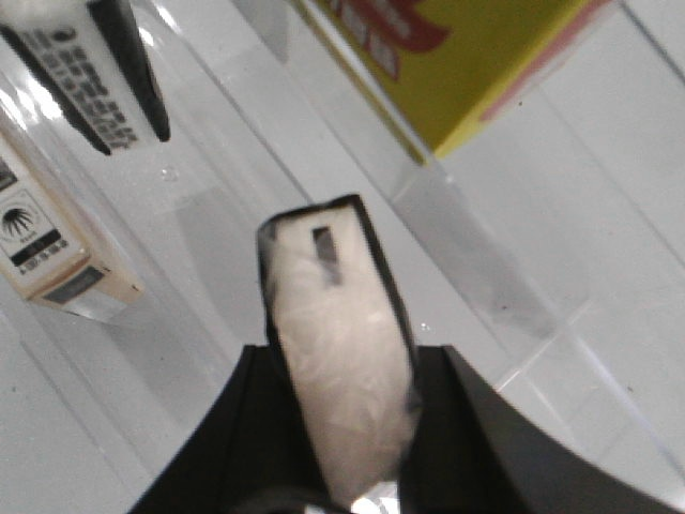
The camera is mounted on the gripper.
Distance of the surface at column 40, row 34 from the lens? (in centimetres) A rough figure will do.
11 centimetres.
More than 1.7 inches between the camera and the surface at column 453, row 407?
Yes.
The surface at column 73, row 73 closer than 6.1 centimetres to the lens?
No.
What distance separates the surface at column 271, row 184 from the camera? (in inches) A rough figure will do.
10 inches.
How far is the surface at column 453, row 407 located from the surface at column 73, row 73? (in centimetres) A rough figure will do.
12 centimetres.
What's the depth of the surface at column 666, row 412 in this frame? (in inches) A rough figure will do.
11 inches.
